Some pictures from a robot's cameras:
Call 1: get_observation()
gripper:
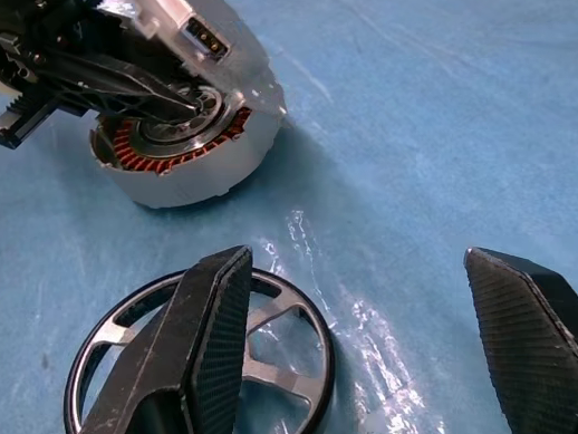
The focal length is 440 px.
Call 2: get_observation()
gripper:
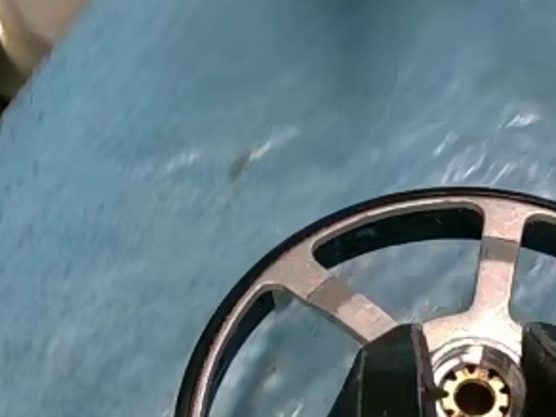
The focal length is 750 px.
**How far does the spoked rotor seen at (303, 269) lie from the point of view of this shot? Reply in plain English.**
As far as I can tell, the spoked rotor seen at (303, 269) is 4.2 inches from the camera.

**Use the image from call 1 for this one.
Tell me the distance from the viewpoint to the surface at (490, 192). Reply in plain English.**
The picture puts the surface at (490, 192) at a depth of 7.4 inches.

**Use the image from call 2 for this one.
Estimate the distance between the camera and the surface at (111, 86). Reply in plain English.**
Relative to the camera, the surface at (111, 86) sits at a depth of 7.3 inches.

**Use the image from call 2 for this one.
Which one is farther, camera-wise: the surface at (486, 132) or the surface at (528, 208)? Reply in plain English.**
Of the surface at (486, 132) and the surface at (528, 208), the more distant from the viewpoint is the surface at (486, 132).

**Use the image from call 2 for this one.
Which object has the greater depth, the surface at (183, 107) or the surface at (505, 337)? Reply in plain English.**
Of the surface at (183, 107) and the surface at (505, 337), the more remote from the camera is the surface at (183, 107).

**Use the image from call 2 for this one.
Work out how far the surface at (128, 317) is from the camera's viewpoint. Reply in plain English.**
From where the picture was taken, the surface at (128, 317) is about 6.3 inches away.

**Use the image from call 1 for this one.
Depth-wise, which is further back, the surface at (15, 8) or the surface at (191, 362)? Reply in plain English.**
Seen from the camera, of the surface at (15, 8) and the surface at (191, 362) the further one is the surface at (15, 8).

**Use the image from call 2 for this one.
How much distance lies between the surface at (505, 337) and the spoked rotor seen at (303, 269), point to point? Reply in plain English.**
The straight-line distance between the surface at (505, 337) and the spoked rotor seen at (303, 269) is 1.2 inches.

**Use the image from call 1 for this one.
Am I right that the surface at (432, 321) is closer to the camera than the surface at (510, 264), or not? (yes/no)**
No.

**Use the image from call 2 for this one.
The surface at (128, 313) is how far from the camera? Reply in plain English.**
Along the camera's viewing axis, the surface at (128, 313) is 6.3 inches out.

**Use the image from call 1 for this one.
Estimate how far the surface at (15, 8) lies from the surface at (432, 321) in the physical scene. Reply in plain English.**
Taking depth into account, the surface at (432, 321) and the surface at (15, 8) are 8.2 inches apart.

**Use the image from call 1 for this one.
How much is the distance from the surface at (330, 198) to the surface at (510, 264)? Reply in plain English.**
The direct distance between the surface at (330, 198) and the surface at (510, 264) works out to 5.1 inches.

